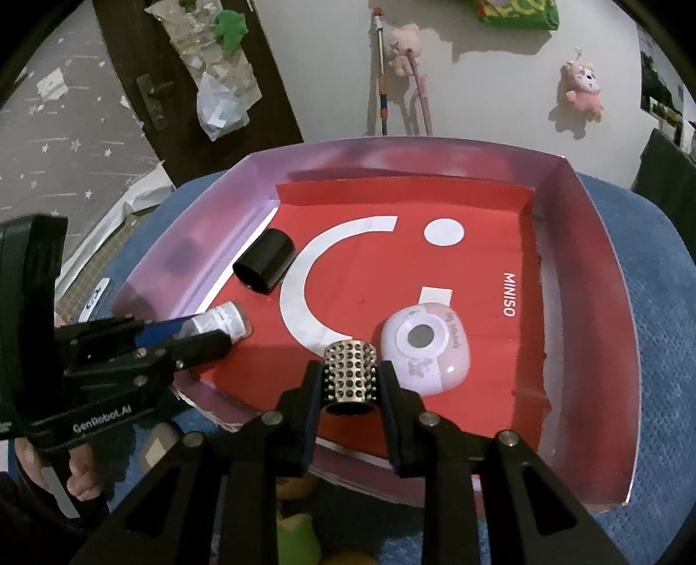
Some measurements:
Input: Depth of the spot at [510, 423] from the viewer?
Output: 10.8 centimeters.
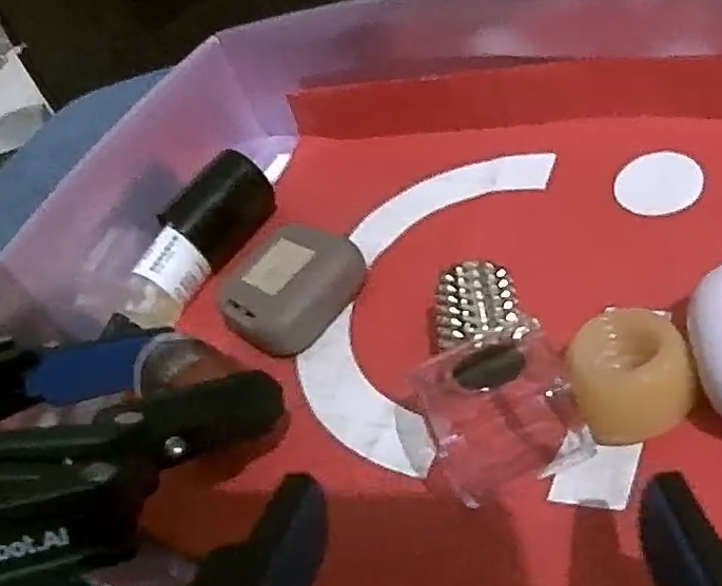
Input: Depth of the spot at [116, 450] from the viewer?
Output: 13.4 centimeters.
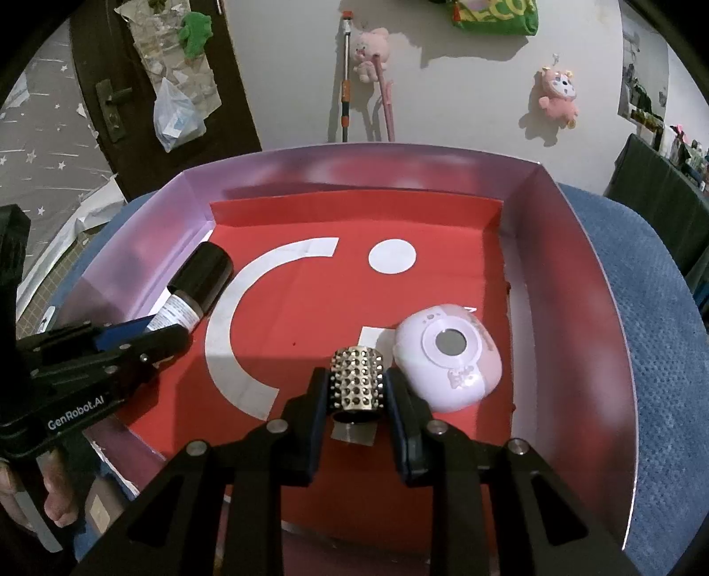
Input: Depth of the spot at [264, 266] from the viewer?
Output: 19.7 centimeters.
